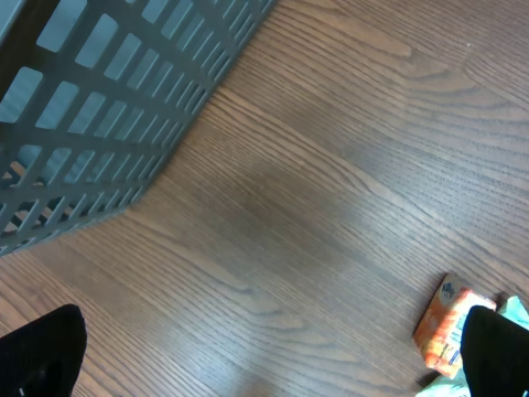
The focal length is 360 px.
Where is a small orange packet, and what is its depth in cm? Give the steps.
Pixel: (439, 331)
Endpoints: (427, 366), (471, 290)
Size in pixels = sqrt((471 - 427)**2 + (366 - 290)**2) = 88 px
True size ~ 7.4 cm
Depth = focal length * true size / size in pixels = 360 * 7.4 / 88 = 30.3 cm
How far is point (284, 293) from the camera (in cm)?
36.9
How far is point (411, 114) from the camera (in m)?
0.34
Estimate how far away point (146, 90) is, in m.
0.24
